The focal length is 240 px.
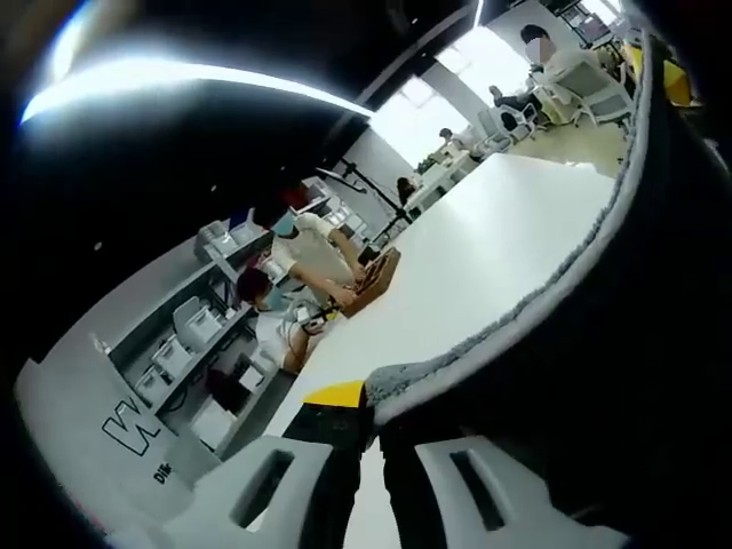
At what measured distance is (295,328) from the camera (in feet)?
4.58

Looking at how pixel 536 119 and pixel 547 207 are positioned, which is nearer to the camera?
pixel 547 207

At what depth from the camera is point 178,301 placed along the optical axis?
1790 mm

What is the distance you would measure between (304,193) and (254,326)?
310.7 cm

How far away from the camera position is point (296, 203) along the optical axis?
14.812 ft

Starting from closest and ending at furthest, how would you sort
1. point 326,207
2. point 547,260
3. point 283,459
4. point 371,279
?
point 283,459 < point 547,260 < point 371,279 < point 326,207

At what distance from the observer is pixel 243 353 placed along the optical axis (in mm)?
2366

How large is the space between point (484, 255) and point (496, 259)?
5.9 centimetres

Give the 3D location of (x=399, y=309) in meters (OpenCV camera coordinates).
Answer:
(0.084, 0.102, 0.687)

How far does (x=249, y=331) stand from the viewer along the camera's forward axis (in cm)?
259.1

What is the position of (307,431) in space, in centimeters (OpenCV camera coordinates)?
(-2.1, 5.3, 6.6)

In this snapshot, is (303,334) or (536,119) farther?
(536,119)

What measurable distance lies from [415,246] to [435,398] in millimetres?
1047

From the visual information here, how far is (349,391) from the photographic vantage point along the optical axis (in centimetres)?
9.6

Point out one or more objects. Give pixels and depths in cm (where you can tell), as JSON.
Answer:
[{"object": "white table", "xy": [492, 252], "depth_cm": 49.5}, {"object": "towel", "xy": [543, 304]}, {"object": "wooden box", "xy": [375, 278]}]

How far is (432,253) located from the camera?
32.62 inches

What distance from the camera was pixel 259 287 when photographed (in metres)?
1.48

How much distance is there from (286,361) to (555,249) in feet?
4.59
